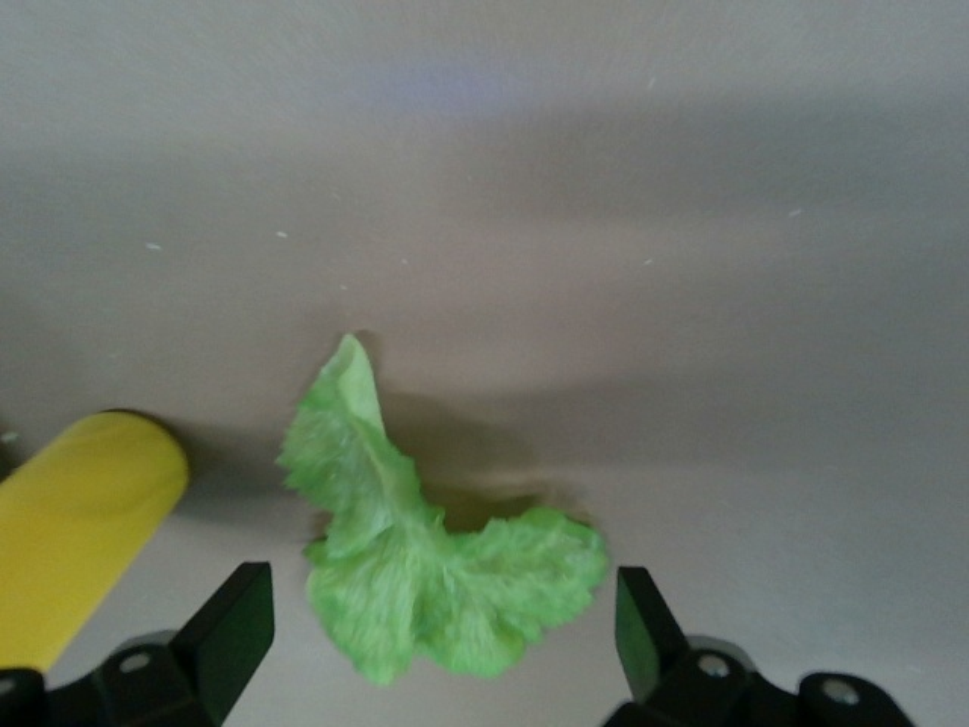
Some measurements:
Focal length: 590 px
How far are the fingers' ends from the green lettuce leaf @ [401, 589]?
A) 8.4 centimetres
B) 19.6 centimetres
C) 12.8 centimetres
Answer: A
